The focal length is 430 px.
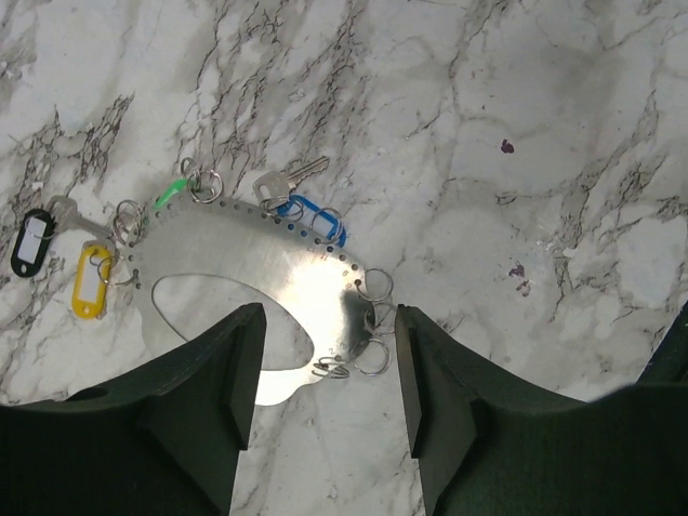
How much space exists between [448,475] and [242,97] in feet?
0.892

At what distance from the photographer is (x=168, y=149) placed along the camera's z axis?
29.0cm

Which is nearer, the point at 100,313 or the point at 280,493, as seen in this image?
the point at 280,493

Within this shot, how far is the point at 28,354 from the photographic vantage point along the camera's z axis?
285 millimetres

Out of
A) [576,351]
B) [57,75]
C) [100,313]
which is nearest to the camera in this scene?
[576,351]

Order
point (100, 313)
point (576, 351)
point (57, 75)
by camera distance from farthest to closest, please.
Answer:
point (57, 75) > point (100, 313) > point (576, 351)

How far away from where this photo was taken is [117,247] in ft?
0.941

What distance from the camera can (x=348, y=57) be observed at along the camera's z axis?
284mm

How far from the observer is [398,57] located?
280 millimetres

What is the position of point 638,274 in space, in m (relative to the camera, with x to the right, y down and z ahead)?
(0.180, 0.010, 0.254)

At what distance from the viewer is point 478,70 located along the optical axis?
0.274 meters

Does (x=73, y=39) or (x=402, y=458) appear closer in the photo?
(x=402, y=458)

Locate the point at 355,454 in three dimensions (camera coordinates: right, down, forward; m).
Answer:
(0.007, 0.122, 0.259)

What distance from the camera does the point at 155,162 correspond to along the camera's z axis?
0.951 feet

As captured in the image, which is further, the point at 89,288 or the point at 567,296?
the point at 89,288

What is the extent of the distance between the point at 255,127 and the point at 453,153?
13.2 centimetres

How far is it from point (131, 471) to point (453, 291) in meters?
0.225

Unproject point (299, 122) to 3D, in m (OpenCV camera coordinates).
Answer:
(-0.030, -0.090, 0.283)

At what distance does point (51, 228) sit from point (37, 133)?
7.2cm

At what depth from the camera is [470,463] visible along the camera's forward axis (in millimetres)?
65

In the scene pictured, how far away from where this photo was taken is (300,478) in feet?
0.856

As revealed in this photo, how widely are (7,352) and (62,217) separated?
9.8 centimetres
